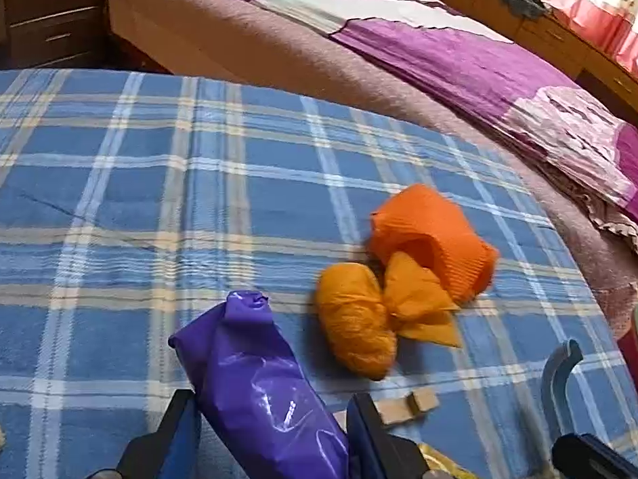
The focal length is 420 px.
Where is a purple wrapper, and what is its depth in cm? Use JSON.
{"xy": [250, 386], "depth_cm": 10.8}
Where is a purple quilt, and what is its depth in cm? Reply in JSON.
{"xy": [450, 56], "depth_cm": 76.7}
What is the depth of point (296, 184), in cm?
26.2
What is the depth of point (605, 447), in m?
0.145
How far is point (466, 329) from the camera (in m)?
0.223
